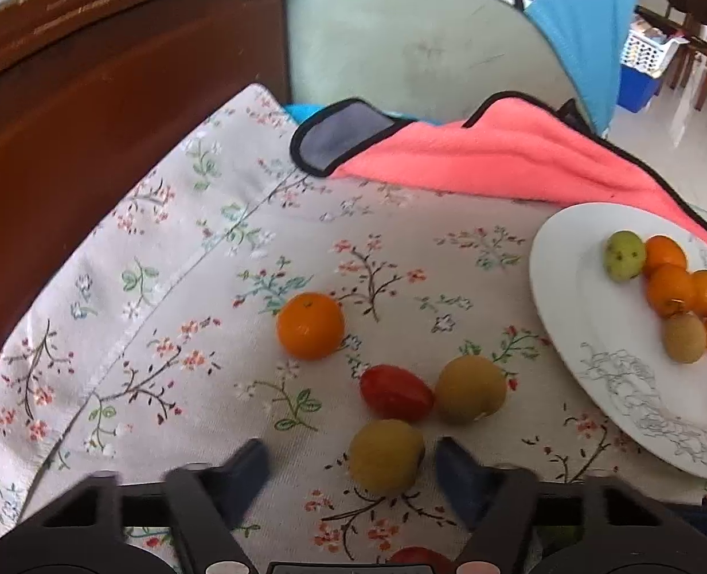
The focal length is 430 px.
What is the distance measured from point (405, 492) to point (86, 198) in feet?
0.738

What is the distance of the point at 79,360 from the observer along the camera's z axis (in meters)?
0.184

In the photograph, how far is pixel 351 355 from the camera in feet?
0.628

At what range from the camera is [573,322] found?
19.3cm

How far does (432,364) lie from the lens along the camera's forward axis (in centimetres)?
18.8

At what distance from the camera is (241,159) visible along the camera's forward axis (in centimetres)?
28.7

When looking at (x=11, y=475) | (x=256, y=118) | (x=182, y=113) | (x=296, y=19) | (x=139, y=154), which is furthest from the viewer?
(x=296, y=19)

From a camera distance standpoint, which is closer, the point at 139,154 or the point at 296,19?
the point at 139,154

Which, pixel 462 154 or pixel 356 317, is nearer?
pixel 356 317

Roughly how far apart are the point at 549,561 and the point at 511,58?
14.76 inches

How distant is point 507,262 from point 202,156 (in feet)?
0.664

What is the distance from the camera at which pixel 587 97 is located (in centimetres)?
31.1

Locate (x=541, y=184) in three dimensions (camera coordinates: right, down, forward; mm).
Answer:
(131, -76, 278)

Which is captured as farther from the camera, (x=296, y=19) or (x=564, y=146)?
(x=296, y=19)

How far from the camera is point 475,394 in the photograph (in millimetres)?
157

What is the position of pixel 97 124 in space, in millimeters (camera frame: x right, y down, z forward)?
(-143, -97, 200)

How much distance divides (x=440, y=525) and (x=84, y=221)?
0.783ft

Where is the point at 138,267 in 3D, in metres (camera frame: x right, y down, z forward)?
(-0.121, -0.014, 0.221)

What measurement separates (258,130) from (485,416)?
0.259 m

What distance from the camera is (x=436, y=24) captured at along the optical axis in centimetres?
32.2

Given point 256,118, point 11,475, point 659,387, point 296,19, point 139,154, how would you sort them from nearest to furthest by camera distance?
point 11,475 < point 659,387 < point 139,154 < point 256,118 < point 296,19

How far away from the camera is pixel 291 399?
17.5cm

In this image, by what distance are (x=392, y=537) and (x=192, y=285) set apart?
0.540 ft
